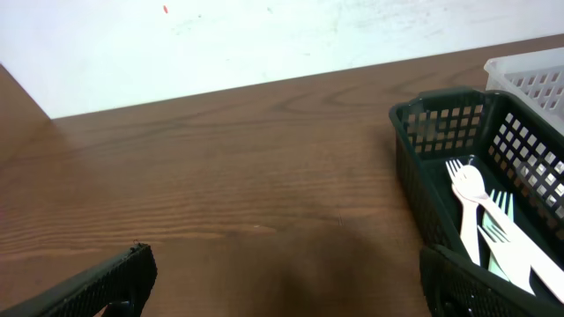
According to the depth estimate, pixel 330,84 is 53.3 centimeters from the camera.
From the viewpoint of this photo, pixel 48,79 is 56.8 centimeters away.
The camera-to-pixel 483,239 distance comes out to 27.3 centimeters.
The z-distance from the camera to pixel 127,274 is 8.2 centimeters.
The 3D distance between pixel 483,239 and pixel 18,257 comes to 53.7 centimeters.
